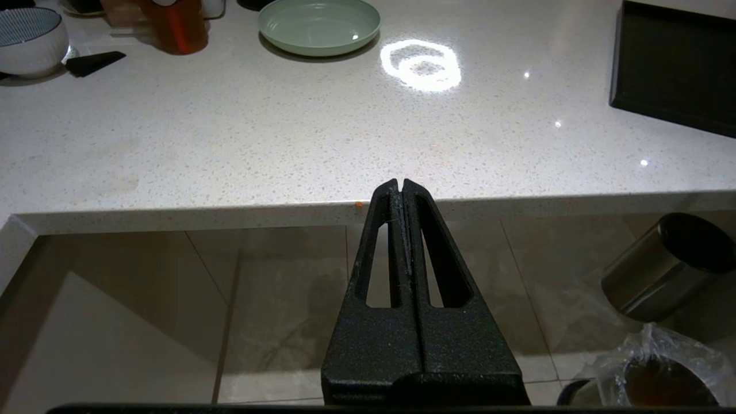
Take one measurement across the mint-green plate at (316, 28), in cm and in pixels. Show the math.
Actual size ≈ 19.0 cm
Edges: (259, 28), (379, 28)
Size in pixels = 379 - 259 = 120 px
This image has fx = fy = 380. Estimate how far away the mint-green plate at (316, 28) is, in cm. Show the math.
Distance = focal length · actual size / size in pixels = 380 · 19.0 / 120 = 60.2 cm
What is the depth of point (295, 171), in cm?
41.9
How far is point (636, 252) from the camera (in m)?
1.175
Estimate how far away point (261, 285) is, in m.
1.283
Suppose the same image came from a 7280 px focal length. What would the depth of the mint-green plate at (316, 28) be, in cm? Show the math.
Distance = focal length · actual size / size in pixels = 7280 · 19.0 / 120 = 1152.7 cm
